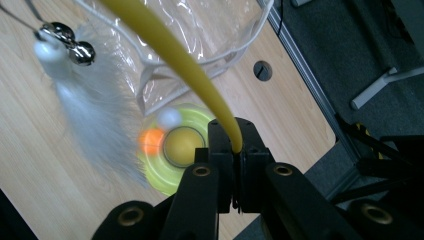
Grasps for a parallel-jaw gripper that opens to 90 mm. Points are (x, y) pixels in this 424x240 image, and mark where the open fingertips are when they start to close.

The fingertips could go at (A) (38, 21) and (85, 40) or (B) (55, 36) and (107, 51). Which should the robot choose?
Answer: A

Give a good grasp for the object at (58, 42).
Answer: [[44, 73], [80, 26]]

